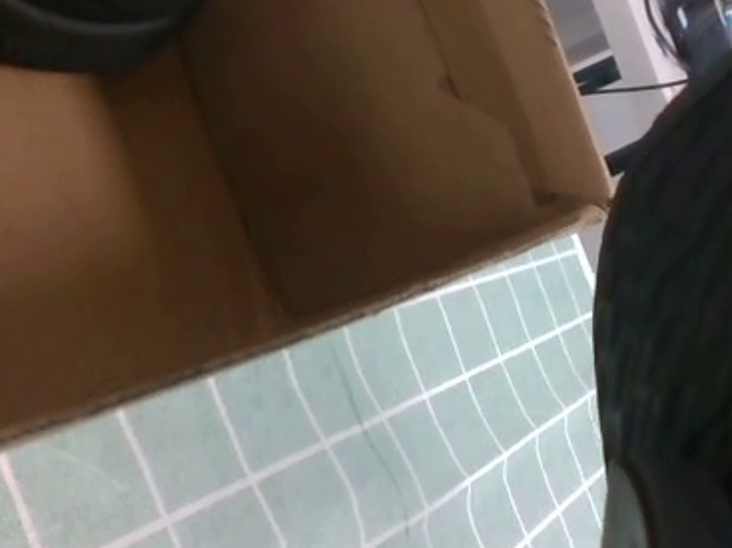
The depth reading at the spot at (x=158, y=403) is 33.3 centimeters.
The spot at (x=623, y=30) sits 107.9 centimeters from the camera.
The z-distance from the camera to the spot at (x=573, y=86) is 34.9 centimeters.
